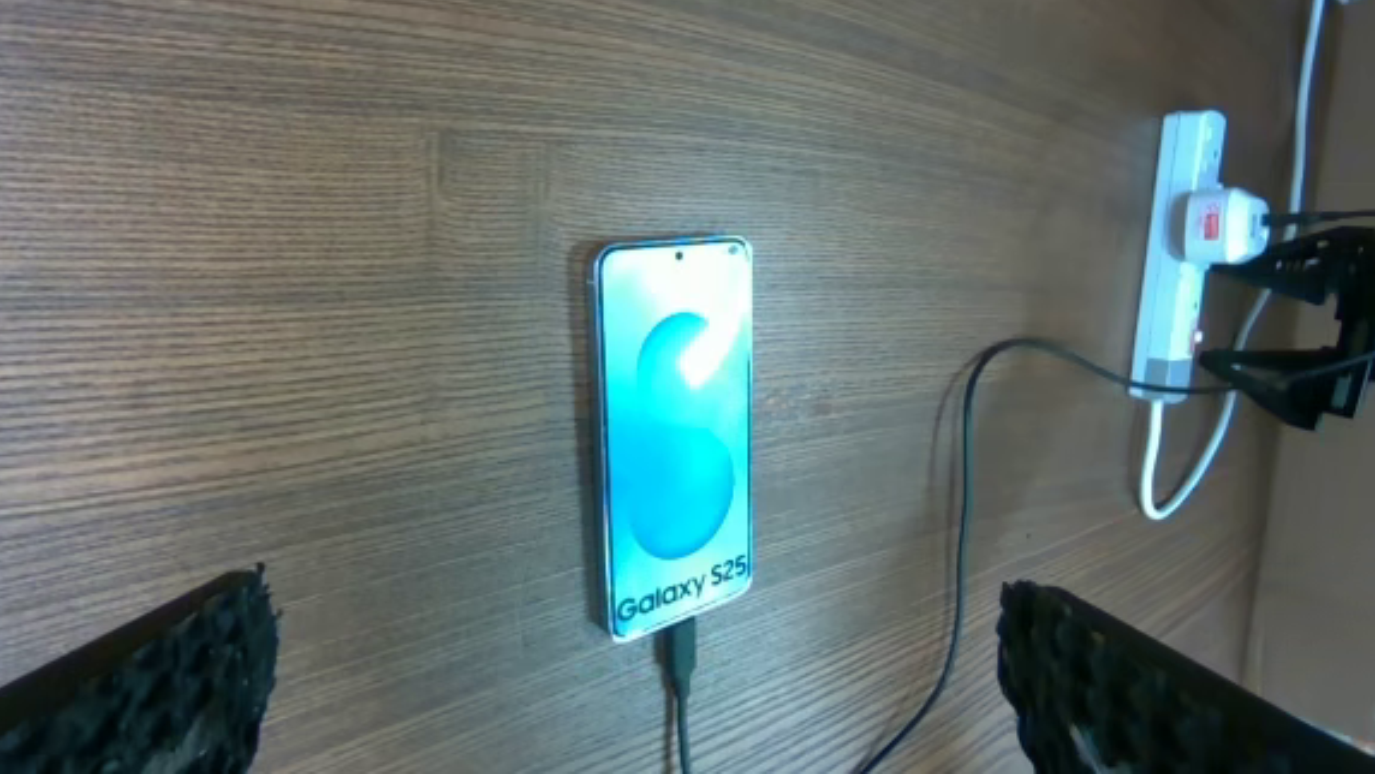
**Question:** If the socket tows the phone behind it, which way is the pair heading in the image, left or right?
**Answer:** Right.

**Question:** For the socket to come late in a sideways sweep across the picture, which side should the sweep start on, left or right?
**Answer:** Left.

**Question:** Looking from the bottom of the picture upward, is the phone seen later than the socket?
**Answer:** No.

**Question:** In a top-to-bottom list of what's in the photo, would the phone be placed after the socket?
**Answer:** Yes.

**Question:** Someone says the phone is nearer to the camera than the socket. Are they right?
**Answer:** Yes.

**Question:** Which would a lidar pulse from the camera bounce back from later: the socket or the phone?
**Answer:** The socket.

